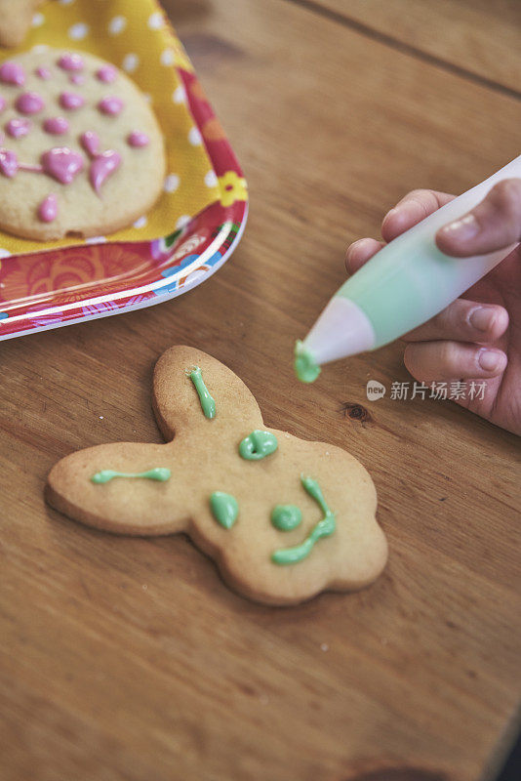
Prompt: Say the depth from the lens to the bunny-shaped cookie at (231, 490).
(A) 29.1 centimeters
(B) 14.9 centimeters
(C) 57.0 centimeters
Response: (A)

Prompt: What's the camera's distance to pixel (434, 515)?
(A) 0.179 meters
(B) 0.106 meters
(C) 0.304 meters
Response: (C)

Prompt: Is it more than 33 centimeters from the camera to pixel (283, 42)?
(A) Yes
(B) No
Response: (A)

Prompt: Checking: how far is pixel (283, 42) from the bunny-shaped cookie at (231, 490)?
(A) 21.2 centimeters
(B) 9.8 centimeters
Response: (A)

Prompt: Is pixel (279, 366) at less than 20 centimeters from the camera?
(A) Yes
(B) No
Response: (B)

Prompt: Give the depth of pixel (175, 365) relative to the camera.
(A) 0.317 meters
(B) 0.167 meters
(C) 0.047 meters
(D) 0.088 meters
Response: (A)

